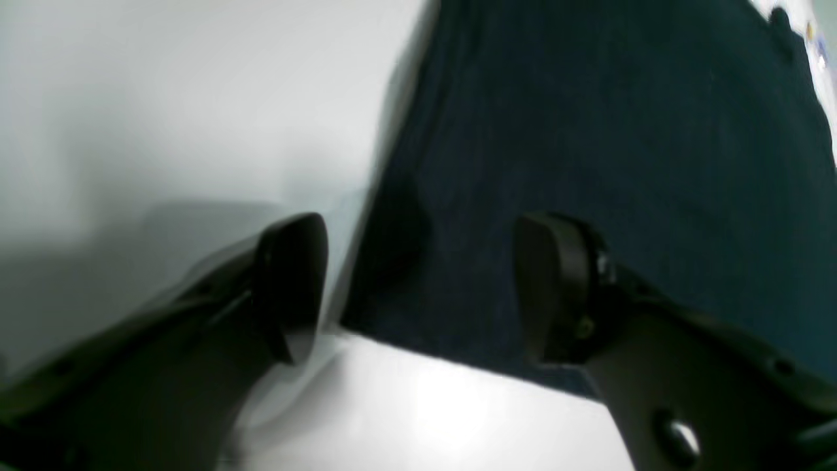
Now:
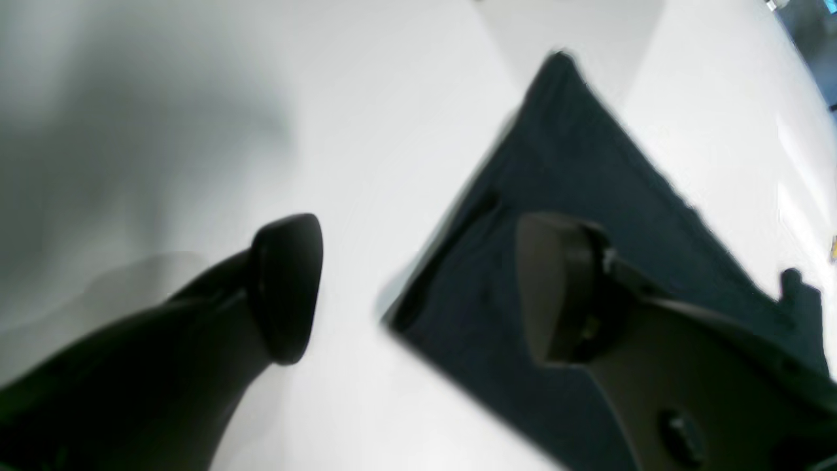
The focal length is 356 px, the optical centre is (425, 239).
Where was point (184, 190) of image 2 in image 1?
out of view
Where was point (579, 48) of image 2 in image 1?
out of view
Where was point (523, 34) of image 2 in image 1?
out of view
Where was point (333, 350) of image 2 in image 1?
[314, 93]
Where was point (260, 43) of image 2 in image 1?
out of view
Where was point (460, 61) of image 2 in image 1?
out of view
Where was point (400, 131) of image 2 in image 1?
out of view
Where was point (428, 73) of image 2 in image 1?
out of view
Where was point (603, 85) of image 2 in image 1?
out of view
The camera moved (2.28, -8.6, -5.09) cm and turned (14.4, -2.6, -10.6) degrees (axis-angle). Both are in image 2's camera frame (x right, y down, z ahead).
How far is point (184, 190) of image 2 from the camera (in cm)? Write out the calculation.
Same point in image 1: out of view, so can't triangulate
Depth ~ 18.4 cm
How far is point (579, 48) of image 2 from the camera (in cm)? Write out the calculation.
Same point in image 1: out of view, so can't triangulate
Depth ~ 37.9 cm
